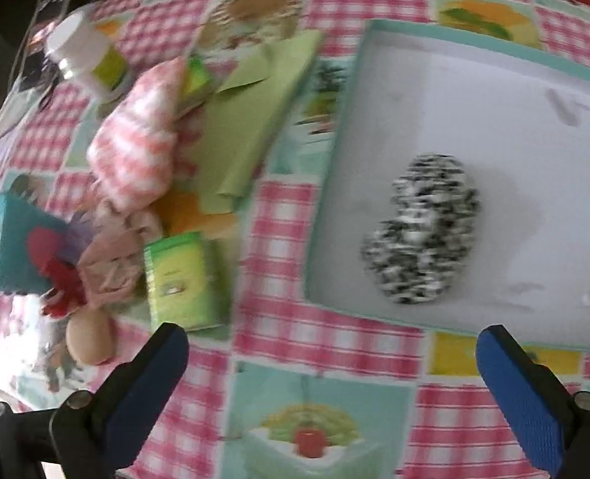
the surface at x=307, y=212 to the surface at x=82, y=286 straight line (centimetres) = 20.2
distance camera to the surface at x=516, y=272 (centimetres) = 19.1
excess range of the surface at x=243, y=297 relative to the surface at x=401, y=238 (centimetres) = 4.9
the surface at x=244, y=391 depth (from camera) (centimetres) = 21.3
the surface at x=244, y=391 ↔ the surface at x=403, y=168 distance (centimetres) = 18.4
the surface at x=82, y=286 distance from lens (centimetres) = 25.7
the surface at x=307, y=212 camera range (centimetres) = 23.5
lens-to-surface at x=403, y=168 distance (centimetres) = 22.6
